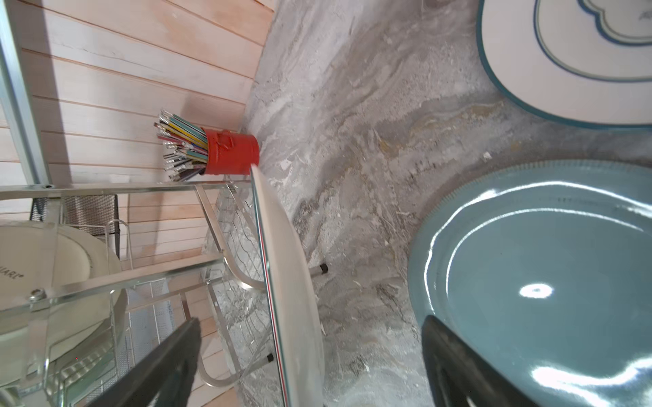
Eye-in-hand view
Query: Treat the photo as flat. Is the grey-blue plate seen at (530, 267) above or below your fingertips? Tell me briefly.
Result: In the photo, the grey-blue plate seen at (530, 267) is above the fingertips.
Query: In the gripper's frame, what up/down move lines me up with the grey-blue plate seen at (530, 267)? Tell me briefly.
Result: Go 47 millimetres down.
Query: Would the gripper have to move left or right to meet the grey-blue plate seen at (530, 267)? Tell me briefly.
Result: Should be right.
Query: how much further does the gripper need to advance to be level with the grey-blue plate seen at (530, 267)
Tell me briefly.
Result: Still 84 millimetres.
